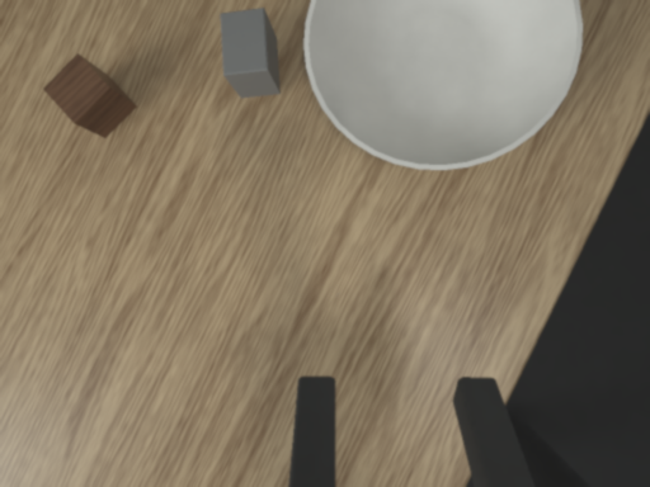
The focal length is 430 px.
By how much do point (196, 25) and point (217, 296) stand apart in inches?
7.68

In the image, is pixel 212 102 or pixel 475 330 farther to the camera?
pixel 212 102

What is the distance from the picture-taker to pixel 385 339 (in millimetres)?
283

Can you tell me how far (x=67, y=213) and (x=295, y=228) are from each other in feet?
0.553

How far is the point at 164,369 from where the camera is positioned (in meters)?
0.298

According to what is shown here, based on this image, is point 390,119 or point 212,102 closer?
point 390,119

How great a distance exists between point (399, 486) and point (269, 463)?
8.6cm

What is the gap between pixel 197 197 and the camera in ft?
0.991

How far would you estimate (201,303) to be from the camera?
0.977ft

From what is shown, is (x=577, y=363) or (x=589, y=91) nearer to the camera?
(x=589, y=91)

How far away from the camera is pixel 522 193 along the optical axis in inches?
10.98

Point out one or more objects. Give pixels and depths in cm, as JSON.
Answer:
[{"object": "bowl", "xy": [441, 74], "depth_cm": 28.4}, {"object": "block", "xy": [250, 52], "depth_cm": 26.3}]

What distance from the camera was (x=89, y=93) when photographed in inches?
10.97

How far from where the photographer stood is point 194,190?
0.303m

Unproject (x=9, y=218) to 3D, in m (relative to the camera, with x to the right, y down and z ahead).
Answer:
(-0.234, -0.018, 0.317)

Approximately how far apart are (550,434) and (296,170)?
0.930 m

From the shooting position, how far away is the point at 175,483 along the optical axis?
0.293 metres

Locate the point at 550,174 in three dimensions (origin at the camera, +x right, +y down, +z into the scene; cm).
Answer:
(14.6, -4.5, 27.8)
